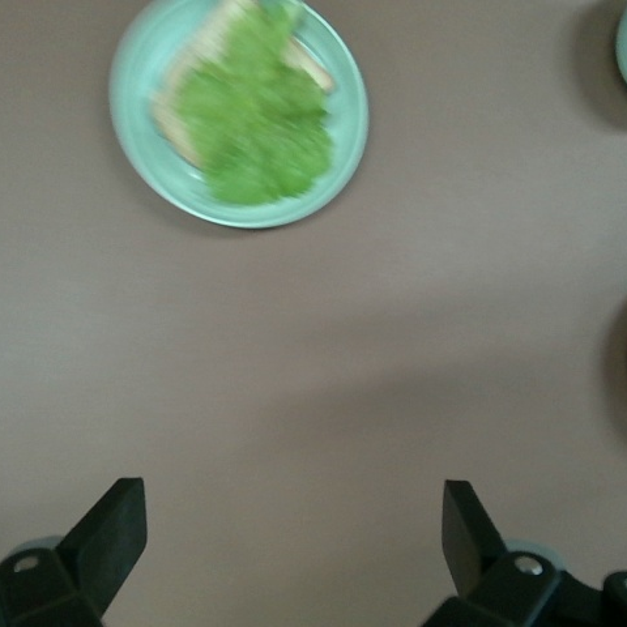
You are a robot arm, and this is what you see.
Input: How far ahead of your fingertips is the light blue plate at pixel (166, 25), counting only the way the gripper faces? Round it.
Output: 26 centimeters.
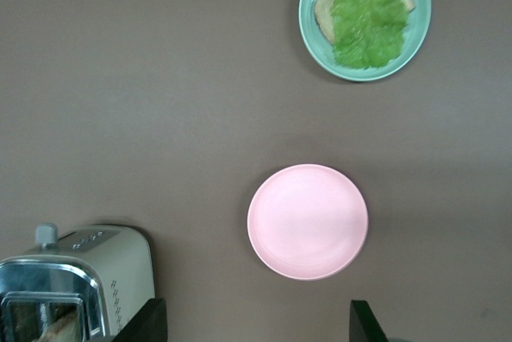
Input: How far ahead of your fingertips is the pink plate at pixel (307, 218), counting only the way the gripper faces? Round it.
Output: 42 centimeters.
